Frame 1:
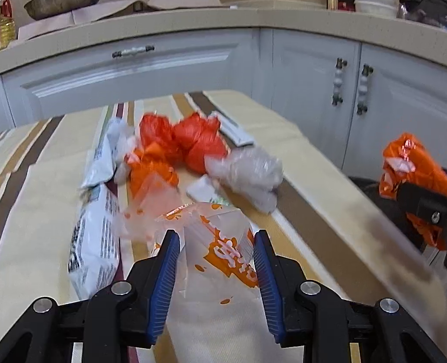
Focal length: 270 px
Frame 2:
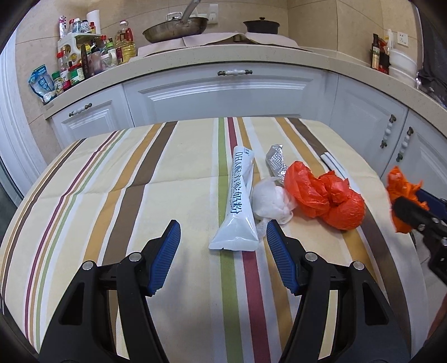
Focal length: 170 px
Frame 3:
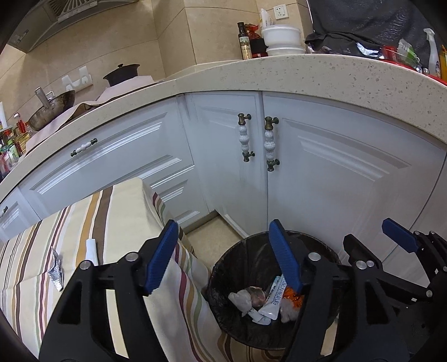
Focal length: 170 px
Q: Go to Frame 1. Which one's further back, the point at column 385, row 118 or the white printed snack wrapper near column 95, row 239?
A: point at column 385, row 118
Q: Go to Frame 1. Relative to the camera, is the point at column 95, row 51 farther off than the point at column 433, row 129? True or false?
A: True
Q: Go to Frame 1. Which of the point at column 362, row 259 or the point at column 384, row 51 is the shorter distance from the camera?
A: point at column 362, row 259
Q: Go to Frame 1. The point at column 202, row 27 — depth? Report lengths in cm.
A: 67.5
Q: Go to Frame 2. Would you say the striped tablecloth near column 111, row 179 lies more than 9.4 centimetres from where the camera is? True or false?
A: True
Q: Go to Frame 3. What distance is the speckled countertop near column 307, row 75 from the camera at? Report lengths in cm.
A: 17.7
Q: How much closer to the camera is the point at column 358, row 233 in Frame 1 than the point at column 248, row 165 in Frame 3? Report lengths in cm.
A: 26.8
